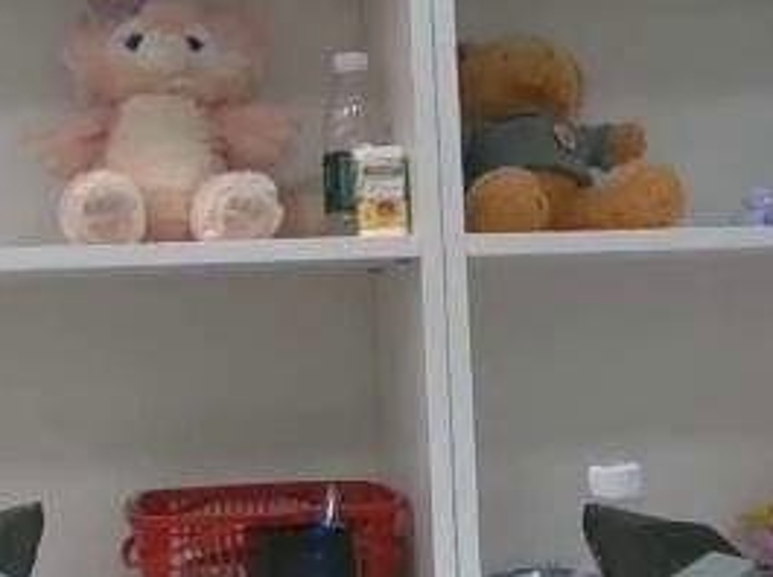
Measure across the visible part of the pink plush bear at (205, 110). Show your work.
Real size ≈ 18.8 cm
Endpoints: (83, 110), (284, 110)
Apparent size = 284 − 83 = 201 px
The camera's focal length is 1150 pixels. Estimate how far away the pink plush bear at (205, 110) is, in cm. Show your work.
Distance from the camera = focal length × real size ÷ apparent size = 1150 × 18.8 ÷ 201 = 107.6 cm
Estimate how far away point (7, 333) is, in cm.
114.9
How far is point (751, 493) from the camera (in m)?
1.21
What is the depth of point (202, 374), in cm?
116.2
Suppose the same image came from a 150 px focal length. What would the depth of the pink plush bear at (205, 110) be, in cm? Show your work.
Distance from the camera = focal length × real size ÷ apparent size = 150 × 18.8 ÷ 201 = 14.0 cm
